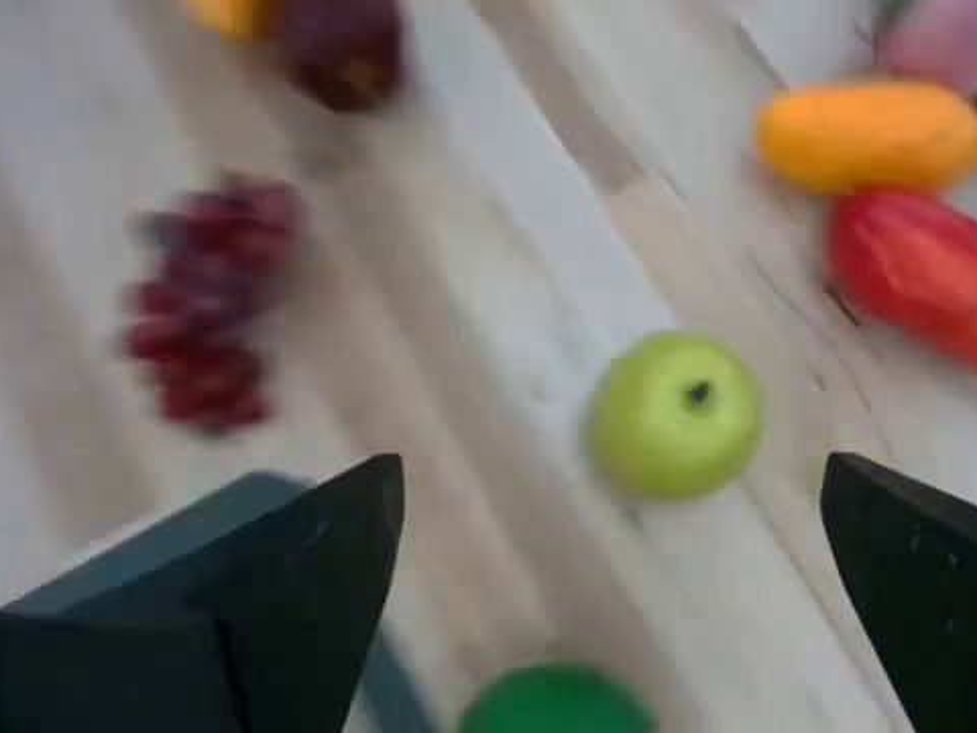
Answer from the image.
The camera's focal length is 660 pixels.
Q: If objects were handed over in order from the top of the image to the bottom, which of the red fruit at (927, 271) or the green apple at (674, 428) would be handed over first?
A: the red fruit
Q: Suppose a robot drags the green apple a little to the left. Relative to the image, is that away from the centre or toward the centre?
A: toward the centre
Q: If we want the green apple and the red fruit at (927, 271) less likely to touch, which way should the green apple be nudged sideways in the picture, right or left?
A: left
Q: Which way should the red fruit at (927, 271) slide to get farther from the centre of the photo, left or right?
A: right
